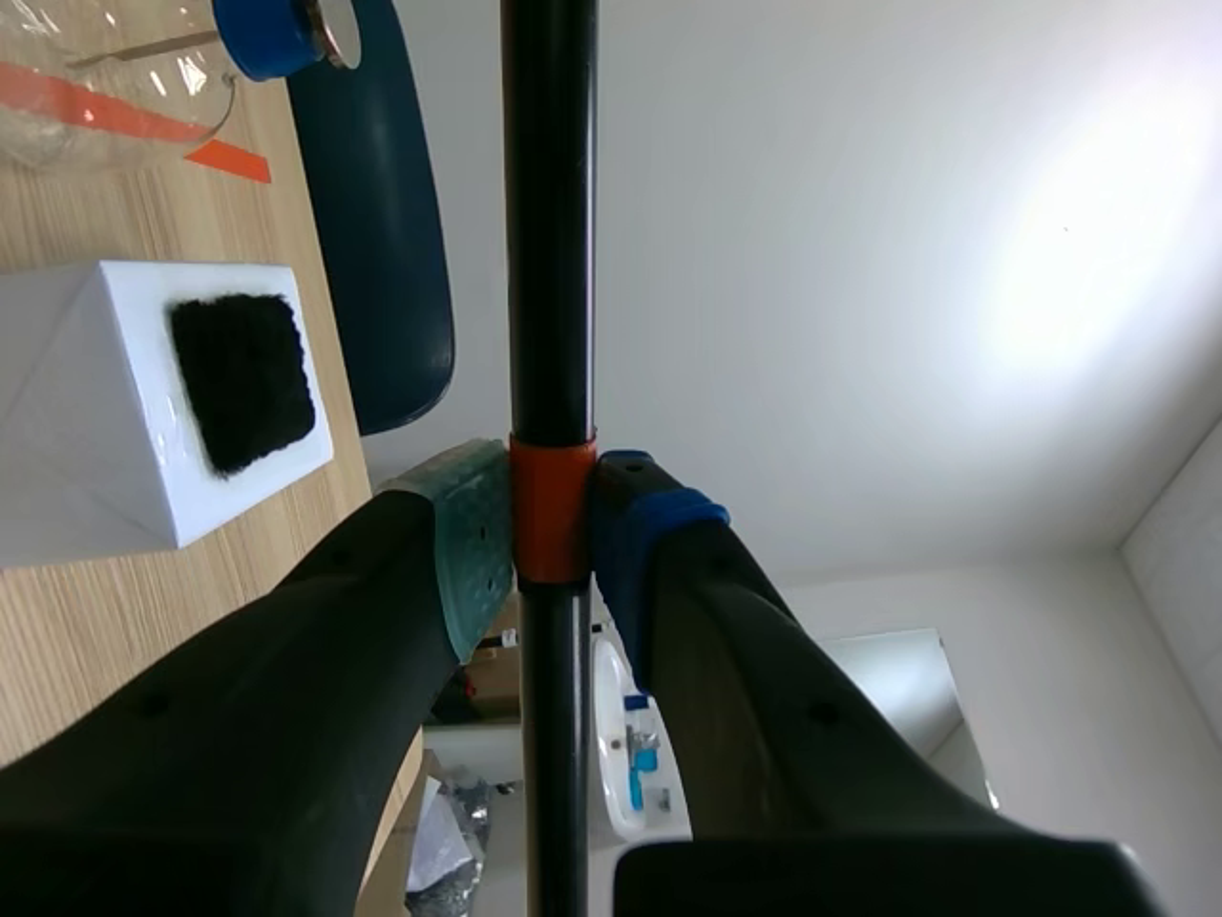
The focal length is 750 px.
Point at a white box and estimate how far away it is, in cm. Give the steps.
Position in the image: (107, 476)
Endpoints: (166, 264), (166, 547)
Apparent span = 547 - 264 = 283 px
True span: about 11.5 cm
Distance = focal length * true span / apparent span = 750 * 11.5 / 283 = 30.5 cm
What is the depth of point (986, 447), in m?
2.15
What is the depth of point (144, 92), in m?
0.30
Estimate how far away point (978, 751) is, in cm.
239.2
